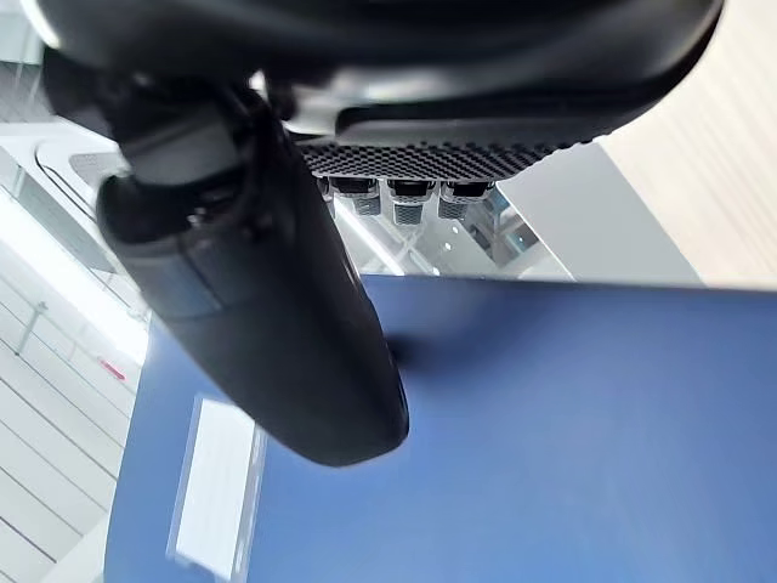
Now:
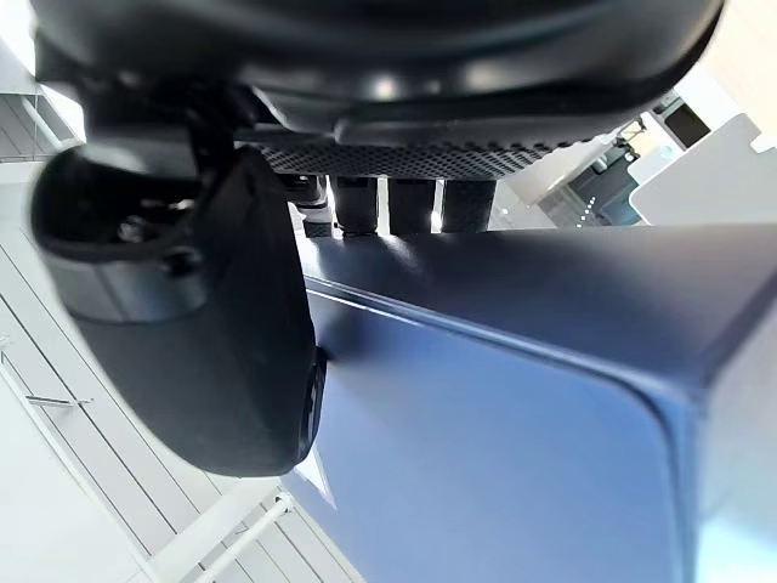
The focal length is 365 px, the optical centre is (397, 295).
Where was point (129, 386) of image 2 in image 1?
on the gripper
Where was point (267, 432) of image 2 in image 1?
on the gripper
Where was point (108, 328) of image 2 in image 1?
on the gripper
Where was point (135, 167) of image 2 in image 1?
moved
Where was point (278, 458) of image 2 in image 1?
on the gripper
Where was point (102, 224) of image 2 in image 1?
on the gripper
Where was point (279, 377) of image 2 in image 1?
on the gripper
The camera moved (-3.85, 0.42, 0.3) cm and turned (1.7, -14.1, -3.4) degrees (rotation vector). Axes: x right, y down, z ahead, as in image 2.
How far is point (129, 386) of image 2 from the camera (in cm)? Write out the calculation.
In image 1: it moves with the camera, so can't triangulate
Depth by eye: about 5.3 cm
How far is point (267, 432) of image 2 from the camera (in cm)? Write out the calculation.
In image 1: it moves with the camera, so can't triangulate
Depth by eye: about 6.7 cm
